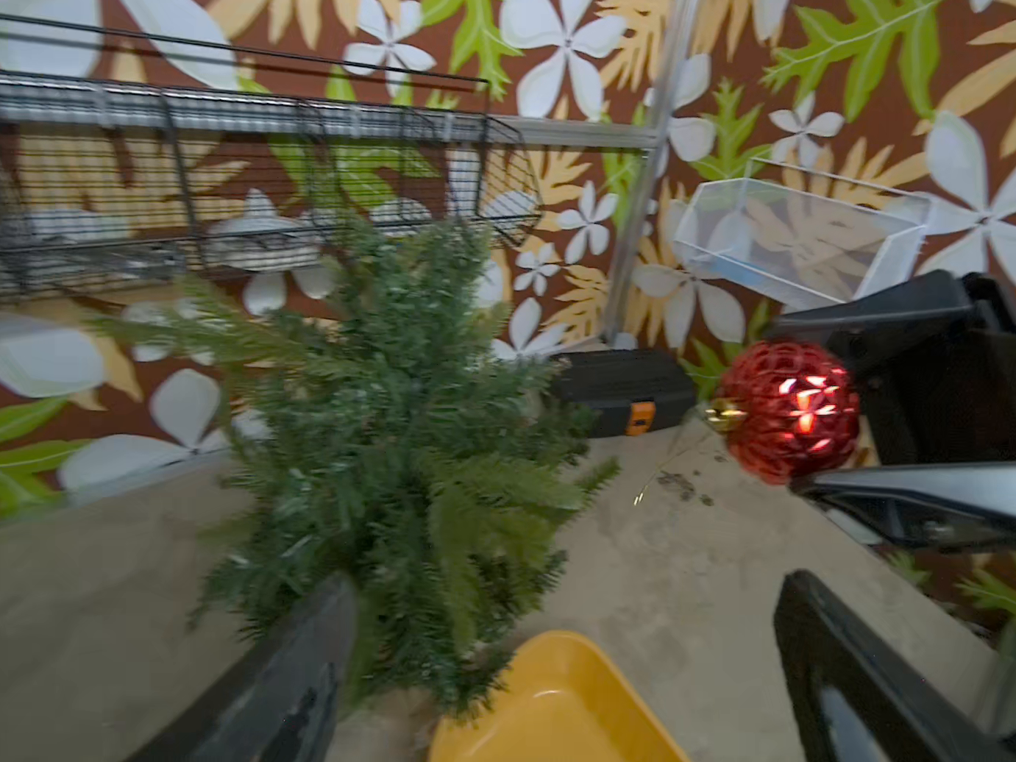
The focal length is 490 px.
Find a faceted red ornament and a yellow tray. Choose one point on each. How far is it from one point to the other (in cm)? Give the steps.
Faceted red ornament: pixel (786, 383), depth ~ 18.2 cm
Yellow tray: pixel (570, 717), depth ~ 44.1 cm
Difference in the image plane ~ 31.9 cm
Depth difference = 44.1 - 18.2 = 25.9 cm
Distance = sqrt(difference in the image plane**2 + depth difference**2) = sqrt(31.9**2 + 25.9**2) = 41.1 cm
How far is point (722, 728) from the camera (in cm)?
46.1
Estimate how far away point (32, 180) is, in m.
0.427
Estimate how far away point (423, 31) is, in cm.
57.6
